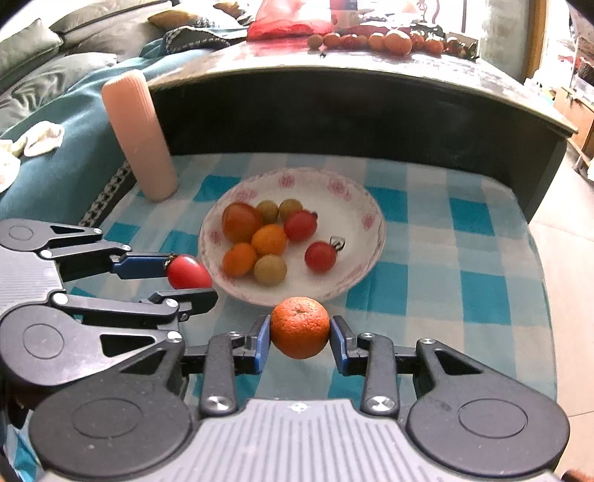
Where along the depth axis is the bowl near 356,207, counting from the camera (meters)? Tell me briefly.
Around 0.289 m.

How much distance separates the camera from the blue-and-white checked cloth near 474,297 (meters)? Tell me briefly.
Estimated at 0.228 m.

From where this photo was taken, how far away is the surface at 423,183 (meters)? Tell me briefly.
Roughly 0.328 m from the viewpoint.

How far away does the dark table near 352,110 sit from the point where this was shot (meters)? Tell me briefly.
Estimated at 0.306 m.

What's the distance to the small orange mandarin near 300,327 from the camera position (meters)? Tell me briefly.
0.131 m or so.

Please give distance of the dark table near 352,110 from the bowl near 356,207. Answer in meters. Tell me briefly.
roughly 0.131 m

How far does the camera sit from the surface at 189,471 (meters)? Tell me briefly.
Somewhere near 0.035 m.

